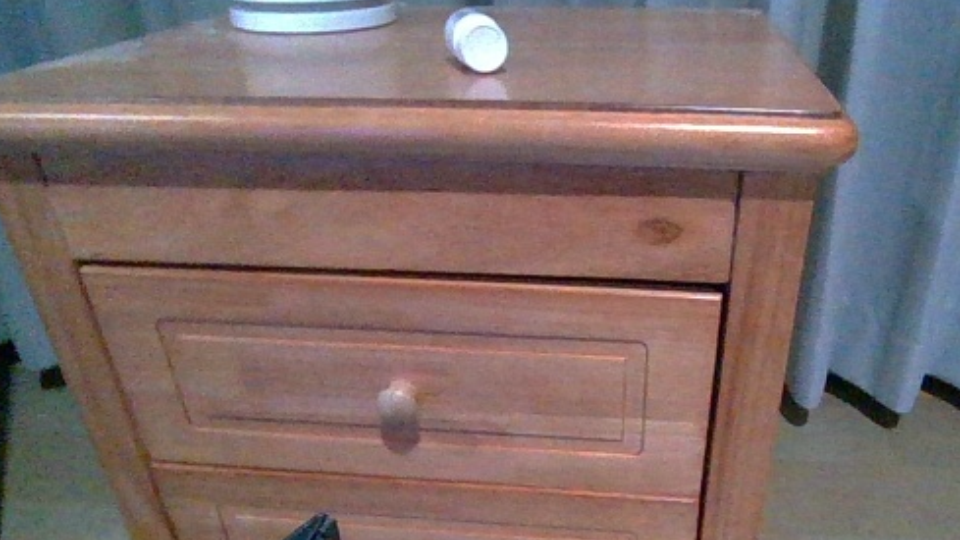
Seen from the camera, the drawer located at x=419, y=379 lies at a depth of 48.8 cm.
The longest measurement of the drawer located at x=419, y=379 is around 38.3 cm.
